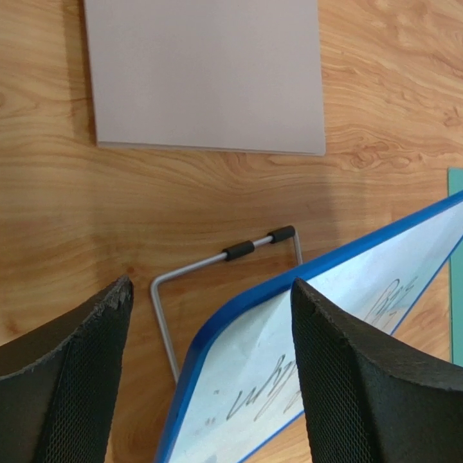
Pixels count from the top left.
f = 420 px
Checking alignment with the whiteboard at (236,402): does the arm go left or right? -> Going by the photo, right.
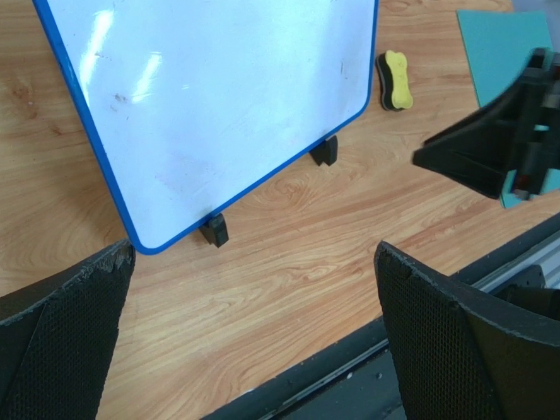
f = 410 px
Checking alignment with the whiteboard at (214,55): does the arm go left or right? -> Going by the photo, left.
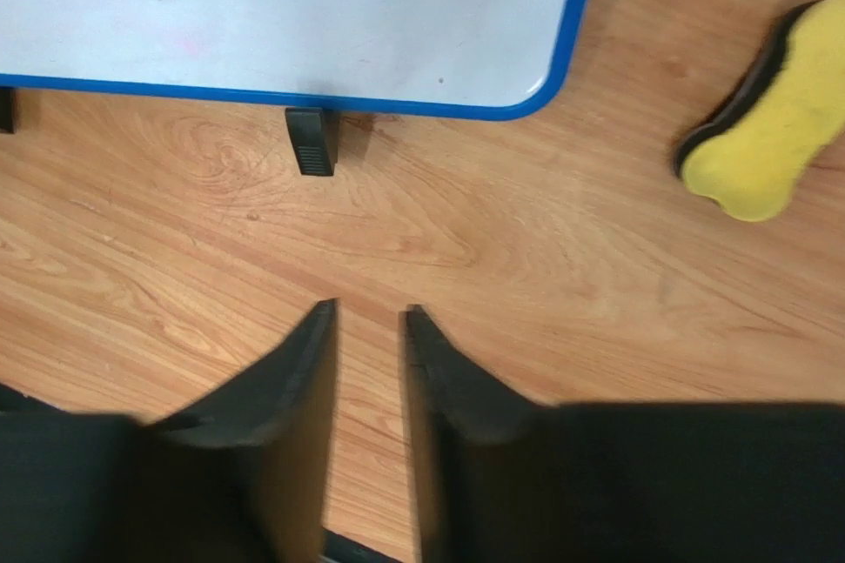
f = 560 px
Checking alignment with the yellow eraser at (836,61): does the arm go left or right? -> Going by the photo, right.
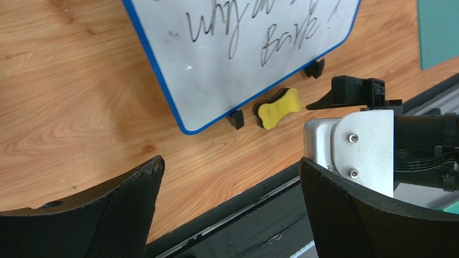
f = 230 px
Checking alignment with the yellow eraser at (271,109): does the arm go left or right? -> Going by the photo, right.
